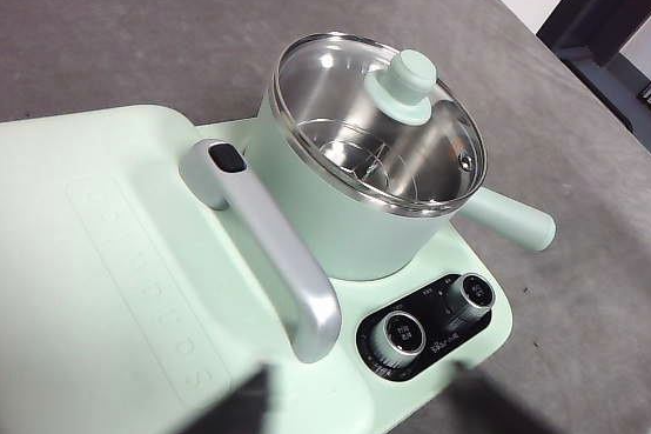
my fingertips and the pot located at 343,178, less than 0.1 metres apart? Answer yes or no. -> No.
how far to the knob located at 397,336 from the fingertips -> Distance is 0.224 metres.
